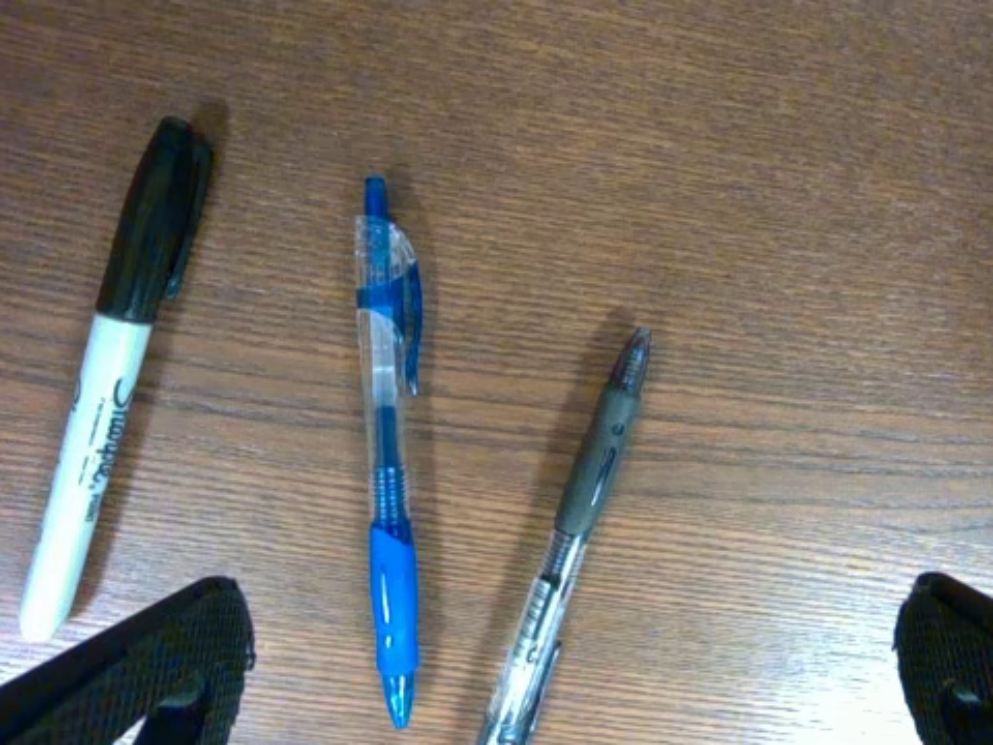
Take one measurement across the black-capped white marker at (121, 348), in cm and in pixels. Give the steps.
Physical span ~ 13.5 cm
Opposite edges: (38, 640), (186, 125)
Span in the image = sqrt((186 - 38)**2 + (640 - 125)**2) = 536 px
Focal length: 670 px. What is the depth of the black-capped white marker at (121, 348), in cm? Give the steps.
Depth = focal length * physical span / span in the image = 670 * 13.5 / 536 = 16.9 cm
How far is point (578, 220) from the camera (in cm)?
18.0
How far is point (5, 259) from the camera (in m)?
0.169
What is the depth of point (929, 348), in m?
0.190
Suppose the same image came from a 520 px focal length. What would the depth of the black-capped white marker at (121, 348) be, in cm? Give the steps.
Depth = focal length * physical span / span in the image = 520 * 13.5 / 536 = 13.1 cm
